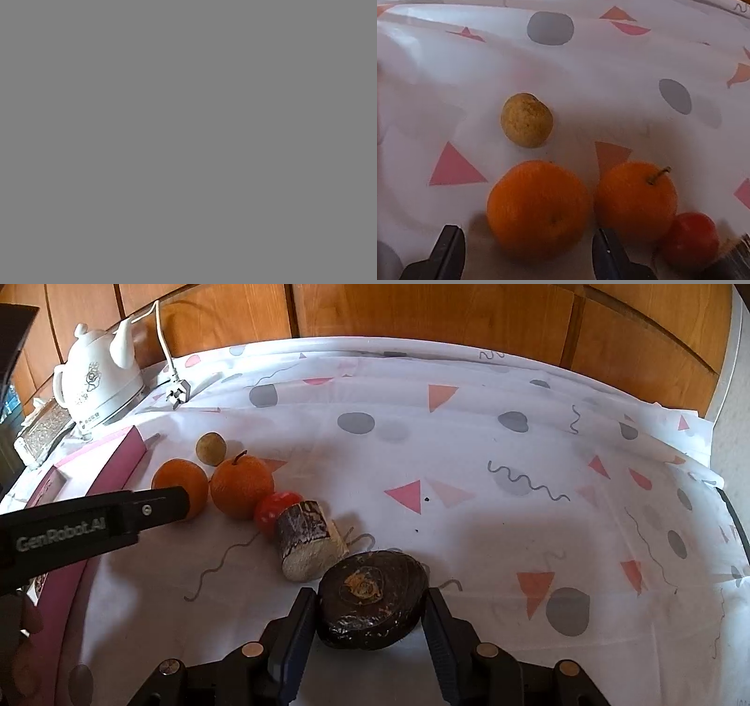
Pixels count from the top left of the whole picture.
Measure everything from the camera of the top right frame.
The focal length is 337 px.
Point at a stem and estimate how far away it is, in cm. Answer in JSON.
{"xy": [660, 173], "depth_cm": 13.9}
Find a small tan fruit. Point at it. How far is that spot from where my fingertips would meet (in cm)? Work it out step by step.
Where the fingertips would meet: pixel (526, 232), depth ≈ 13.1 cm
Small tan fruit: pixel (526, 119), depth ≈ 15.9 cm
Ahead = object depth − fingertip depth = 15.9 − 13.1 = 2.8 cm
Right of the fingertips ≈ 0.0 cm
Down from the fingertips ≈ -4.7 cm
Straight-line distance = √(ahead² + right² + down²) = √(2.8² + 0.0² + (-4.7)²) = 5.5 cm
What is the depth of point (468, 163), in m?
0.159
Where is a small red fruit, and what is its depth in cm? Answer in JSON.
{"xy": [690, 238], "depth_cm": 13.8}
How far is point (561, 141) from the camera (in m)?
0.180
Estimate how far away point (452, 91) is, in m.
0.183
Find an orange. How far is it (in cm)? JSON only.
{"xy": [538, 210], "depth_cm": 12.0}
